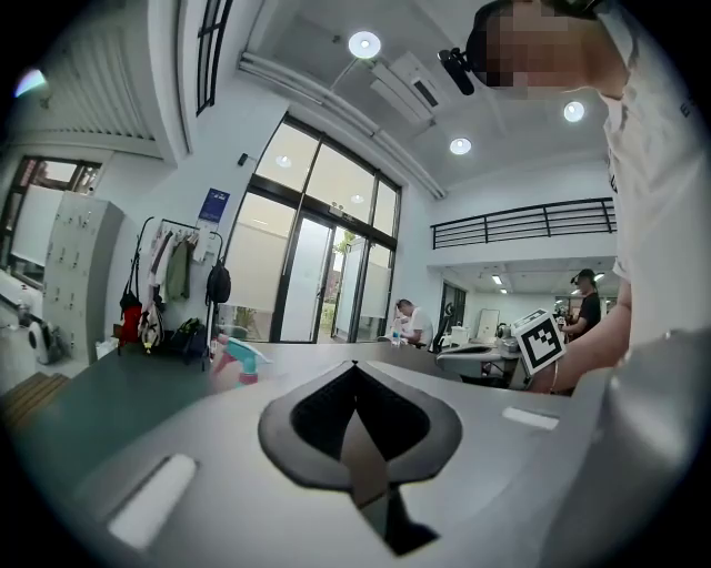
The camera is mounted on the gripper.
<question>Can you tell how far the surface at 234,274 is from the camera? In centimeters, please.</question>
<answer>218 centimeters</answer>
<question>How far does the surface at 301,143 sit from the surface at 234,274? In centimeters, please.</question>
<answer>277 centimeters</answer>
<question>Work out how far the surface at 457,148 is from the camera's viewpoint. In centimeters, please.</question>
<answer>311 centimeters</answer>
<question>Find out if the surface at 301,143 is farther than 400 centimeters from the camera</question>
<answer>no</answer>
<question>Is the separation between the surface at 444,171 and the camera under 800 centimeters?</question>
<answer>yes</answer>
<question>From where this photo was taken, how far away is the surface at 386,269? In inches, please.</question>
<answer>162 inches</answer>
